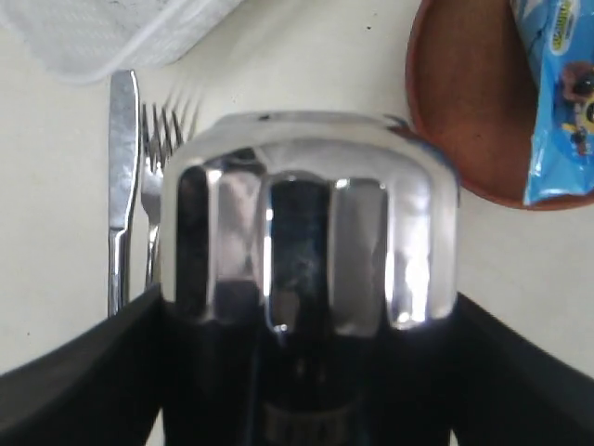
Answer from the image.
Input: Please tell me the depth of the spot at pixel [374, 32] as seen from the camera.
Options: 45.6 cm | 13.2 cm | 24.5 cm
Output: 24.5 cm
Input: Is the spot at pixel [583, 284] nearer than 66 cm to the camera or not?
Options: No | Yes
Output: Yes
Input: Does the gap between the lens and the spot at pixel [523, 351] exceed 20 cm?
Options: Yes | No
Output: No
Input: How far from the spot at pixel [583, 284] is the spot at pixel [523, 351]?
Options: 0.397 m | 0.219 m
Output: 0.219 m
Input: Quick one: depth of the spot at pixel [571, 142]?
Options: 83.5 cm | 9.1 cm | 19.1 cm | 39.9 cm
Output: 19.1 cm
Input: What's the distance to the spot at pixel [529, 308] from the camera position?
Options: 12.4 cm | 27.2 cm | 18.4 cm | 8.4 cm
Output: 27.2 cm
